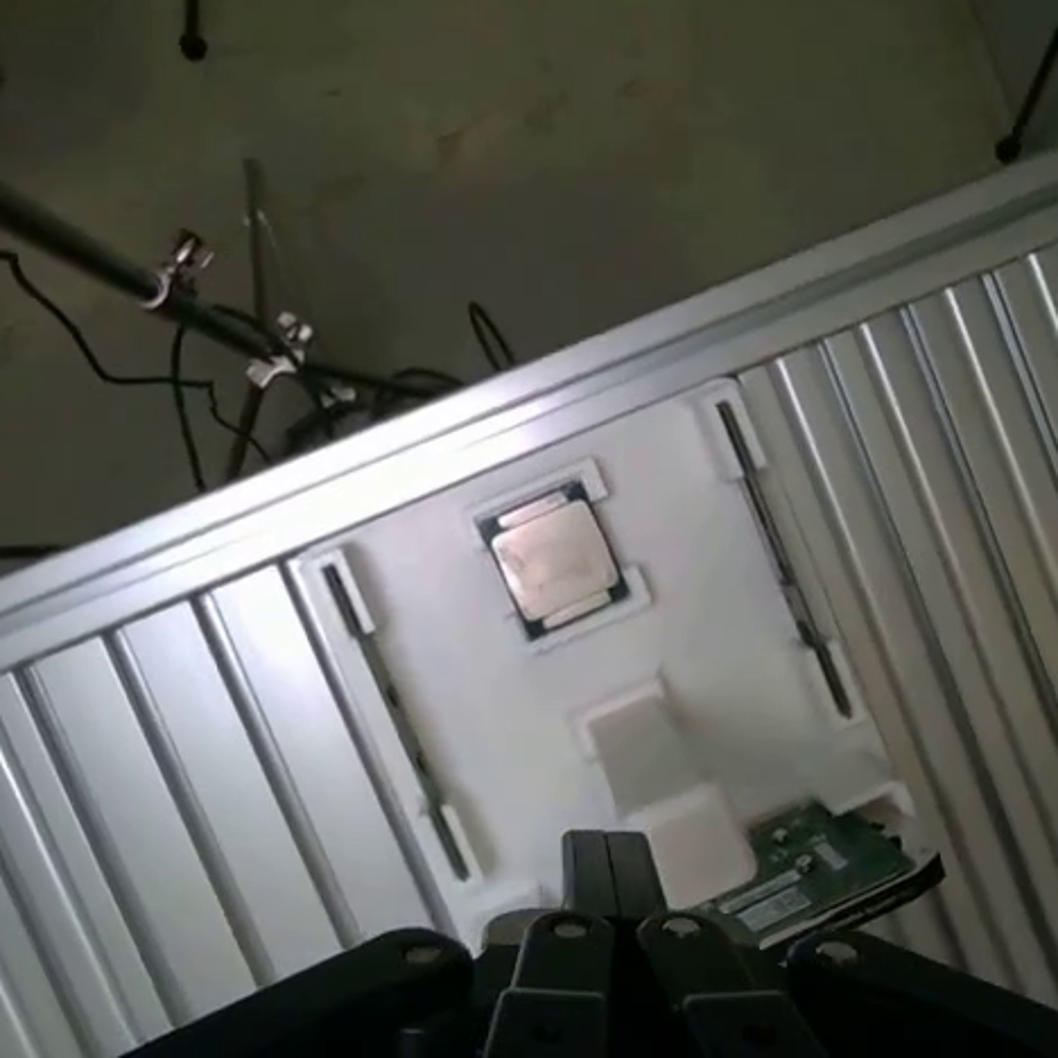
Q: is the square processor chip over 70mm wide
Return a boolean.
A: false
Q: What depth would a depth sensor at the camera report for the square processor chip, in millimetres? Leave out the unit.
A: 353
